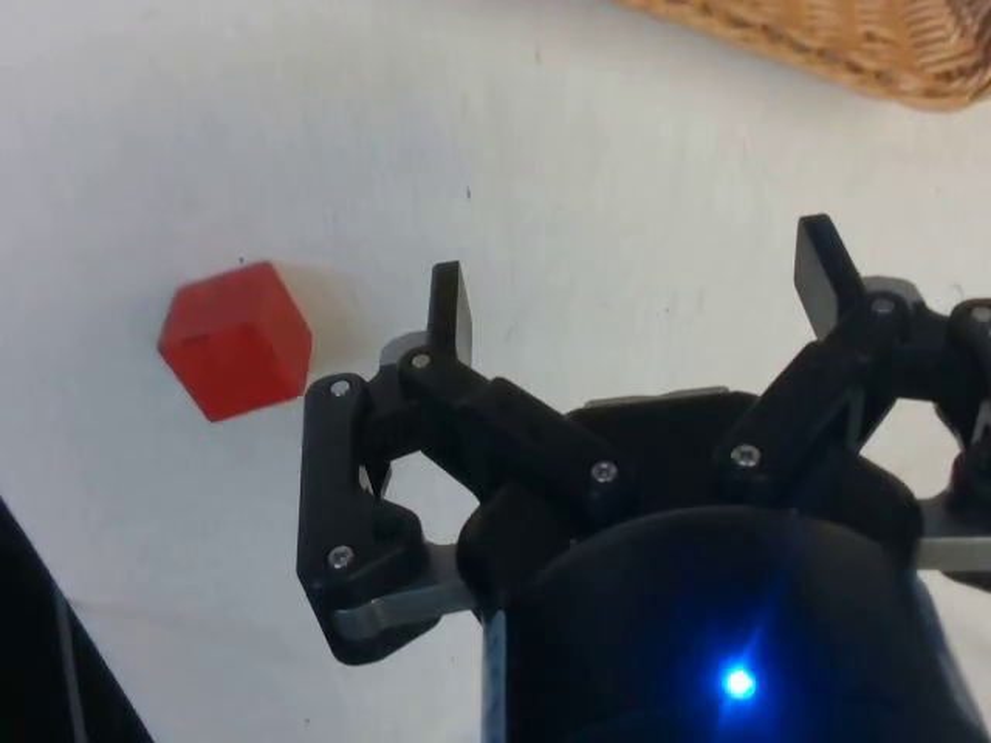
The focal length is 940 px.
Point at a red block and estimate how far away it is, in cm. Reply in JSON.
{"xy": [236, 341], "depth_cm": 41.9}
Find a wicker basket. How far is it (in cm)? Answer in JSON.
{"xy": [917, 53], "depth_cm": 35.5}
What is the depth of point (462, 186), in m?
0.432
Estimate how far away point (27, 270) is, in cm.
45.1
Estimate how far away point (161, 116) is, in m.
0.405
